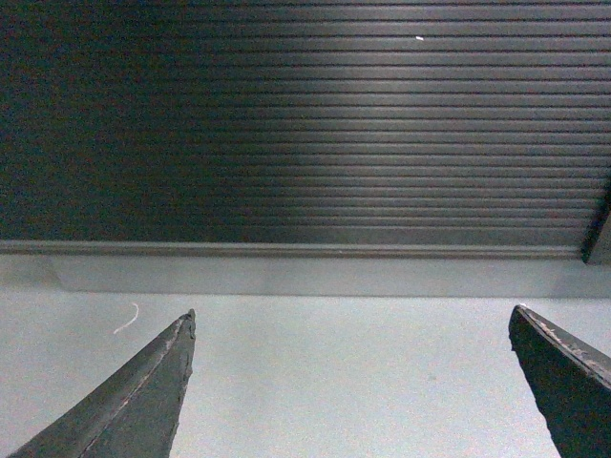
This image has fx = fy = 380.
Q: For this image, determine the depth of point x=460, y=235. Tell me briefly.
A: Depth: 812 millimetres.
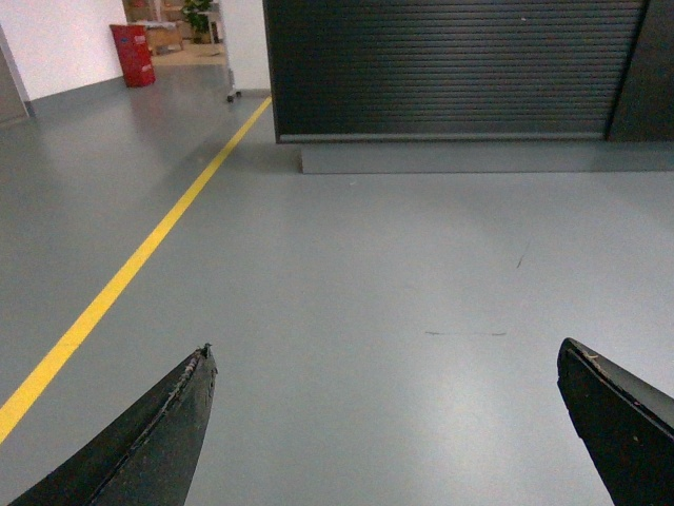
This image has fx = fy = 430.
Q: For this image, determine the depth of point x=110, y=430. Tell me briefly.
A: Depth: 74 millimetres.
